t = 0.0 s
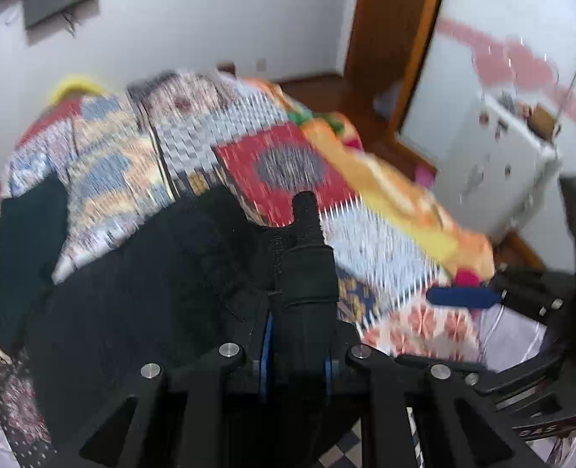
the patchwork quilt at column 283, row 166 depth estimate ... 409 mm
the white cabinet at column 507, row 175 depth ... 634 mm
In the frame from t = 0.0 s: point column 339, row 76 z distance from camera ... 2085 mm
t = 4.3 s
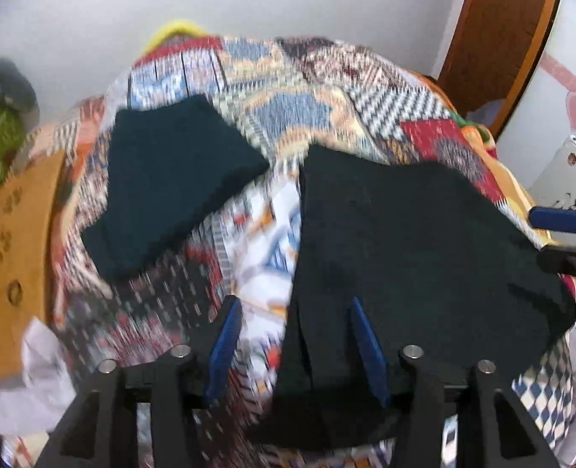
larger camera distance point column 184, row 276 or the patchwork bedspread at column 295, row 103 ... The patchwork bedspread at column 295, row 103
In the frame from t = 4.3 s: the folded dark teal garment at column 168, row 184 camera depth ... 303 mm
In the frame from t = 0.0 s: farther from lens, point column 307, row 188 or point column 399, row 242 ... Point column 307, row 188
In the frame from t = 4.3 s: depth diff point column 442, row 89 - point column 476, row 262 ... 1608 mm
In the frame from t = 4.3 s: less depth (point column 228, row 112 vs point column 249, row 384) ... Point column 249, row 384
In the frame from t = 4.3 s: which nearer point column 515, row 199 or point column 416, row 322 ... Point column 416, row 322
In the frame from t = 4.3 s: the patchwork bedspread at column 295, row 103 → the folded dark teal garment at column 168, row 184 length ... 219 mm
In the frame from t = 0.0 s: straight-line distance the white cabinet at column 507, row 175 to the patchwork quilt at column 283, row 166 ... 790 mm
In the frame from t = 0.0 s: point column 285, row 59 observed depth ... 1682 mm
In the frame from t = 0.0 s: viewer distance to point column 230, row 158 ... 409 mm
